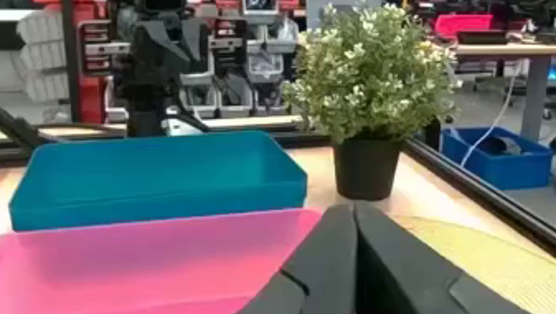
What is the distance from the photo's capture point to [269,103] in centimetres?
240.8

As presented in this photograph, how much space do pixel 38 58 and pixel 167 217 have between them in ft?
8.253

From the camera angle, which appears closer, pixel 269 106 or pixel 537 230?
pixel 537 230

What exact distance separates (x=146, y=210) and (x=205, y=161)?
0.191 m

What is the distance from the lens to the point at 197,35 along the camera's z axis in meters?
0.569

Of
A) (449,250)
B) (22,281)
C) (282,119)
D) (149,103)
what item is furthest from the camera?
(282,119)

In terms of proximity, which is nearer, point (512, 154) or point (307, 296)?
point (307, 296)

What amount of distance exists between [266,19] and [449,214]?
1.843 meters

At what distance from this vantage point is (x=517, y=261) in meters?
0.475

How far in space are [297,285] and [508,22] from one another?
3.577m

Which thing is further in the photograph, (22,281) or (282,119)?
(282,119)

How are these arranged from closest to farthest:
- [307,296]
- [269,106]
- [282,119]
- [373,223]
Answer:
[307,296]
[373,223]
[282,119]
[269,106]

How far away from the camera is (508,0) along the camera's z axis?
10.701 ft

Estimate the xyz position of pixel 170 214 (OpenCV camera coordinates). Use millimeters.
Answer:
(-88, 47, 446)

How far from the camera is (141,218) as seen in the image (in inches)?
17.34

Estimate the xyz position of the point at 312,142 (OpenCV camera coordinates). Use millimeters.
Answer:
(53, -22, 800)

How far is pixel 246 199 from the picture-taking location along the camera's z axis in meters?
0.463

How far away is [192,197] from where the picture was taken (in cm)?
44.8

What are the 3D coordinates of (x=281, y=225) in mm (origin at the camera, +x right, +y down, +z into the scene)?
(3, 52, 413)

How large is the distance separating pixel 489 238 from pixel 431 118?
13.2 cm

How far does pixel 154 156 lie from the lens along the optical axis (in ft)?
2.002

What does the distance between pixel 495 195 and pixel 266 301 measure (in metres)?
0.573

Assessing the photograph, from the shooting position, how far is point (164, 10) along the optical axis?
57.8cm
